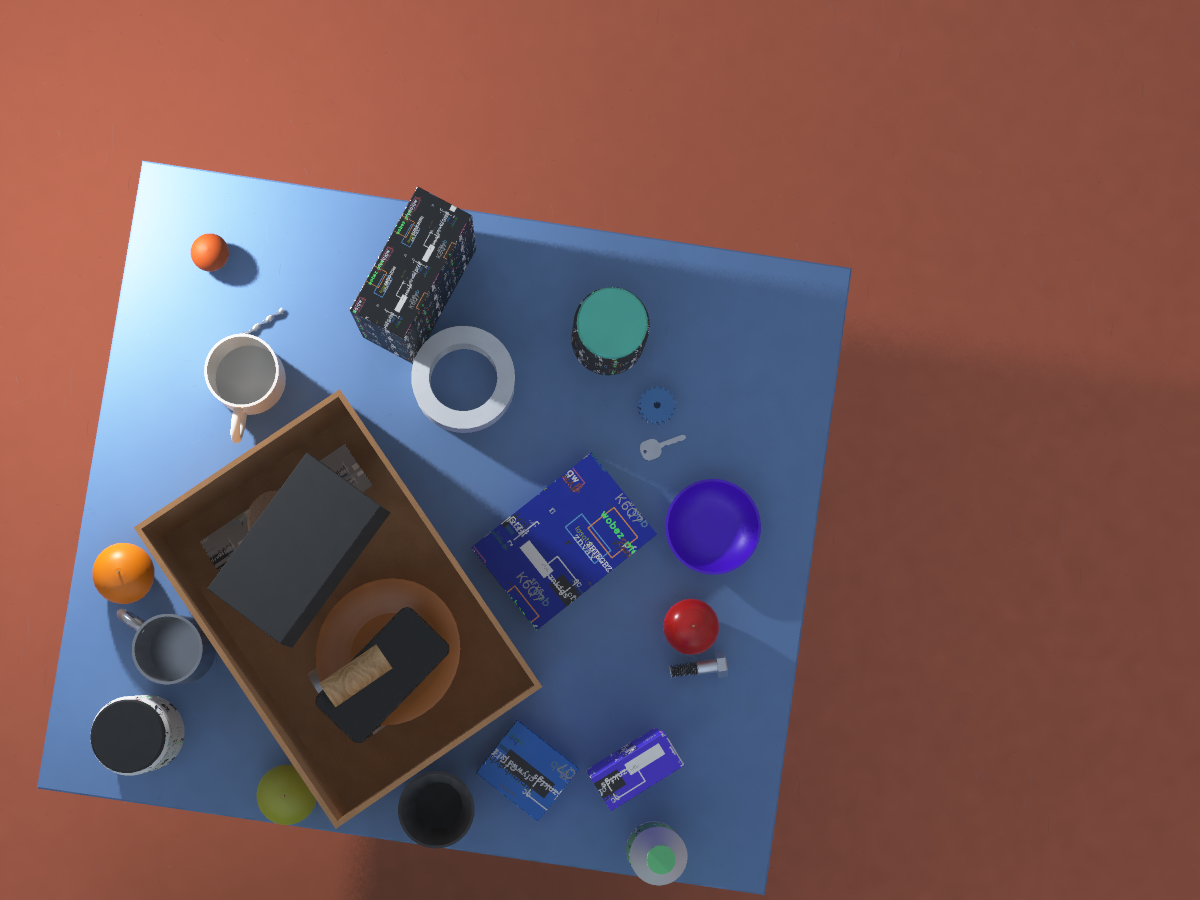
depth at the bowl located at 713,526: 2.68 meters.
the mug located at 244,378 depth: 2.68 meters.
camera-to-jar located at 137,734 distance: 2.51 meters.
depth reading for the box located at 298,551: 2.49 meters.
